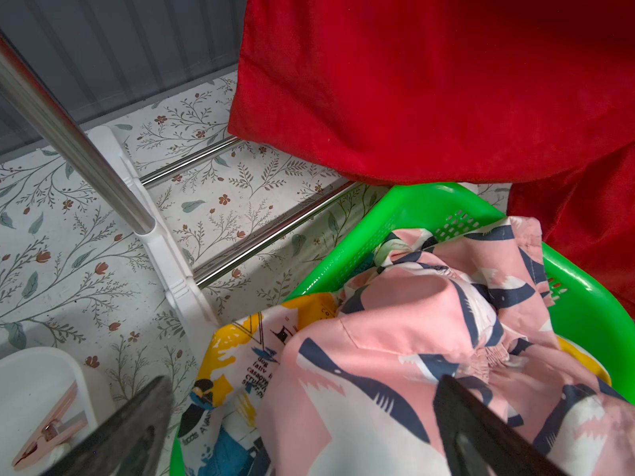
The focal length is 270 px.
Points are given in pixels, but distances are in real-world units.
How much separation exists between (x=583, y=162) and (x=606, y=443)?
194mm

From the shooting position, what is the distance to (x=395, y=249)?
11.10 inches

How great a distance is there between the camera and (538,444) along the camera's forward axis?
213mm

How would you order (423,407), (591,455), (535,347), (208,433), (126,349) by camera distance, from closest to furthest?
(423,407) → (208,433) → (591,455) → (535,347) → (126,349)

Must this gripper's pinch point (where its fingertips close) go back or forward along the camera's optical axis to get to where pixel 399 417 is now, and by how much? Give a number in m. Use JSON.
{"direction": "forward", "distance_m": 0.023}

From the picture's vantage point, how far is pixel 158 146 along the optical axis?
402 mm

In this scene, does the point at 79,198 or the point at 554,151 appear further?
the point at 79,198

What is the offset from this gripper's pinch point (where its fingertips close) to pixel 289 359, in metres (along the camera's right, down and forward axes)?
(-0.010, 0.010, 0.046)

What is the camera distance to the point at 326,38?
0.198 meters

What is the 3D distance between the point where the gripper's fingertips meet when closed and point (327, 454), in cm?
3.4

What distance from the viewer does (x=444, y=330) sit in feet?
0.476

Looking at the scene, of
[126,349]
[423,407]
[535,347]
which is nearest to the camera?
[423,407]

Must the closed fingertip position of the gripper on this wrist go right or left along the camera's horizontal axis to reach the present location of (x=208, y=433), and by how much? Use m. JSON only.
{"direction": "left", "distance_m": 0.059}

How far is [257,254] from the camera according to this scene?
1.125 feet

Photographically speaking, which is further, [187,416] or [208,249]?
[208,249]

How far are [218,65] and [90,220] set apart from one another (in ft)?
1.220

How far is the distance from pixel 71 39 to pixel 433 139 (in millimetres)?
501

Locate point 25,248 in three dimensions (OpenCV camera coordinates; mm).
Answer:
(-363, 13, 310)

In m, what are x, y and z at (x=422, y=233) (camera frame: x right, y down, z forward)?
(0.130, -0.005, 0.343)

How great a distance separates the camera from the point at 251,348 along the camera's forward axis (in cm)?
17.6

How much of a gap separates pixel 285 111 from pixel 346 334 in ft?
0.661

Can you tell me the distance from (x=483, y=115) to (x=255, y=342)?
241mm

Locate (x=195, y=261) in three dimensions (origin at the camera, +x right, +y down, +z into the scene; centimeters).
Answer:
(-15.4, 2.8, 32.9)

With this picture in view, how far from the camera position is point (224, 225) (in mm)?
357

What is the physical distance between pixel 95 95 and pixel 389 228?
509 millimetres

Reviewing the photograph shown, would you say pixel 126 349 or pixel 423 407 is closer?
pixel 423 407

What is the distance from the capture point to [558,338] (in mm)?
258
